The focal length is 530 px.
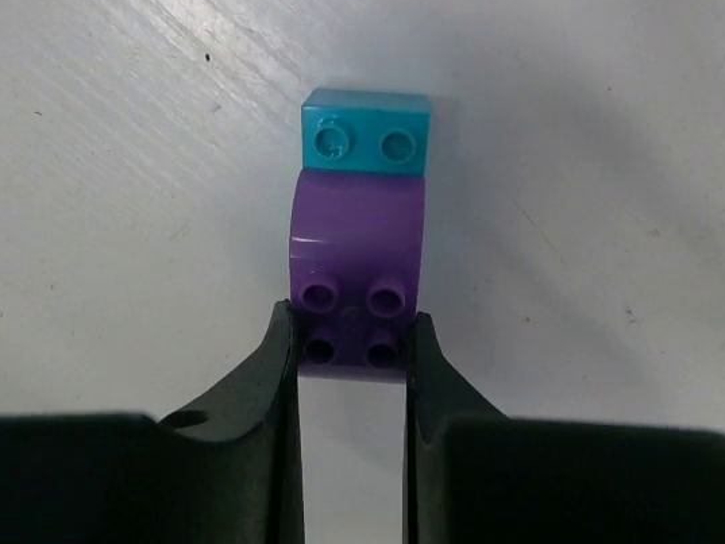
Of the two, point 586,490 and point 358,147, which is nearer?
point 586,490

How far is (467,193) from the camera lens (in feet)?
0.503

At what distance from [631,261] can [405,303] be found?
0.081m

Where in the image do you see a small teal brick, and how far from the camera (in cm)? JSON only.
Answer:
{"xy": [365, 130], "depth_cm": 12.3}

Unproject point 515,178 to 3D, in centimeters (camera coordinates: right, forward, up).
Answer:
(4.4, 15.0, 2.7)

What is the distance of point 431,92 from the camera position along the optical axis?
14.0 cm

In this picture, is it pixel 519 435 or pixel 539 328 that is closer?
pixel 519 435

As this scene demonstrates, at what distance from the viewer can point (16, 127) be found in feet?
0.500

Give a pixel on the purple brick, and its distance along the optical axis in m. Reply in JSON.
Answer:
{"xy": [357, 267], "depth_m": 0.124}

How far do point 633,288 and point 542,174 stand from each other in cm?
5.1

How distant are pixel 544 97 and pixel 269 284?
100 mm

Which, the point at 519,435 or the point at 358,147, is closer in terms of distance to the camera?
the point at 519,435

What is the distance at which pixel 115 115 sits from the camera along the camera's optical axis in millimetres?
149

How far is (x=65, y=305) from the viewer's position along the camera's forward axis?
0.600ft

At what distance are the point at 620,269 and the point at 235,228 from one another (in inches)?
4.76

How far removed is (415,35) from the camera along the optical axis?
0.133 m

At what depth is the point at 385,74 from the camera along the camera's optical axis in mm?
138

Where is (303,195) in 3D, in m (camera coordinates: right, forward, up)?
(-0.014, 0.125, 0.018)

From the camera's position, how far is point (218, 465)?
3.3 cm
